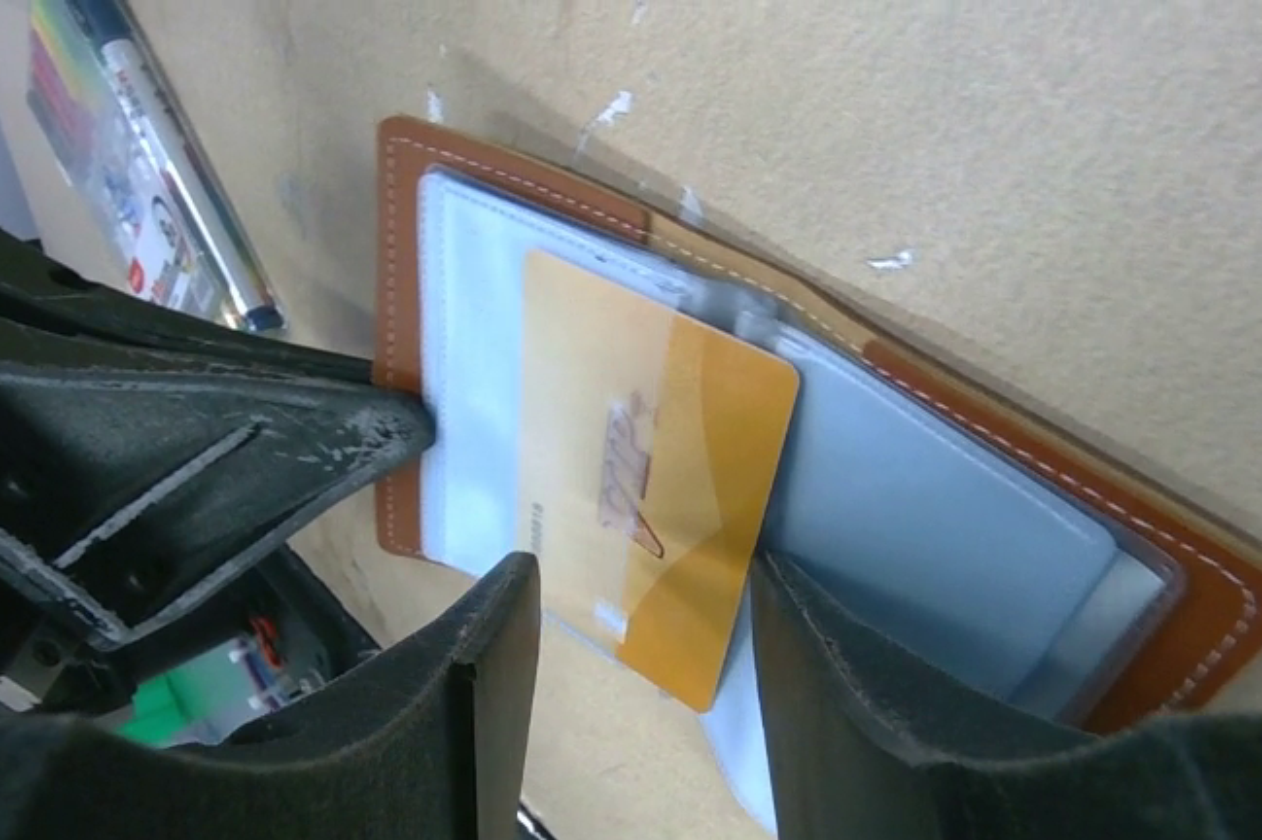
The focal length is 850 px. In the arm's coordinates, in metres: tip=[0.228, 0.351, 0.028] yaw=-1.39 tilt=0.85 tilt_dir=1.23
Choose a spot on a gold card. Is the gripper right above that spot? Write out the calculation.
Gold card: at (658, 399)
Spot straight below the gripper: (677, 547)
Offset right in the image ≈ -0.005 m
Offset up in the image ≈ 0.028 m
Image right, in the arm's axes = (cos(yaw), sin(yaw)) = (cos(-1.39), sin(-1.39)) = (0.180, -0.984)
Image up, in the arm's axes = (-sin(yaw), cos(yaw)) = (0.984, 0.180)
Move = offset right * image right + offset up * image up = -0.005 * (0.180, -0.984) + 0.028 * (0.984, 0.180) = (0.027, 0.010) m
Target = tip + move = (0.228, 0.351) + (0.027, 0.010) = (0.255, 0.361) m
Length of the move = sqrt(0.027^2 + 0.010^2) = 0.029 m
Lined up (within 0.02 m)? 0.029 >= 0.02, so no
